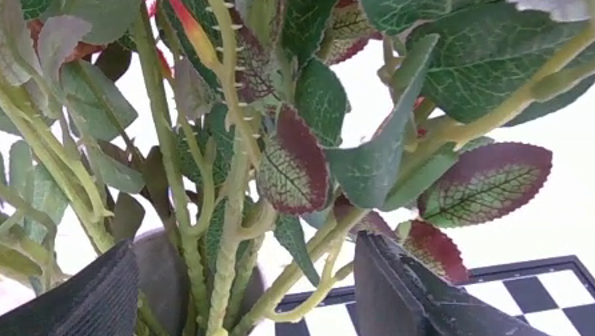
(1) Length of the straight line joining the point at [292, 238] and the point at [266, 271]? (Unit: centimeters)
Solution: roughly 5.2 centimeters
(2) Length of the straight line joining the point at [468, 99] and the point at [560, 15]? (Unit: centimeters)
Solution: roughly 3.2 centimeters
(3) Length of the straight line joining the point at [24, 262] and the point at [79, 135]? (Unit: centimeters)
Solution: roughly 7.5 centimeters
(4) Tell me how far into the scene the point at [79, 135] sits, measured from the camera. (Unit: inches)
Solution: roughly 7.3 inches
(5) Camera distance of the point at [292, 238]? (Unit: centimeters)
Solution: roughly 17.1 centimeters
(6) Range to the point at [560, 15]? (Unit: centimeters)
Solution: roughly 8.8 centimeters
